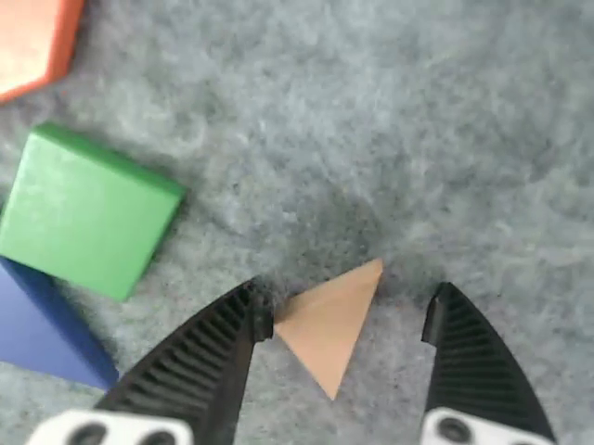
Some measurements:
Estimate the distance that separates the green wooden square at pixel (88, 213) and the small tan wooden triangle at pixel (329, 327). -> Around 7.0 centimetres
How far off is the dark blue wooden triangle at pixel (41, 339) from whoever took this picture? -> Around 12.1 centimetres
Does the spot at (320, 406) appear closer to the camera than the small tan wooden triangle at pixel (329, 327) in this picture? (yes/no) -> No
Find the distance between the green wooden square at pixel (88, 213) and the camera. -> Around 10.3 centimetres
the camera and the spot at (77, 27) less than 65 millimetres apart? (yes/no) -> No
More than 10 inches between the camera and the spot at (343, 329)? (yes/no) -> No
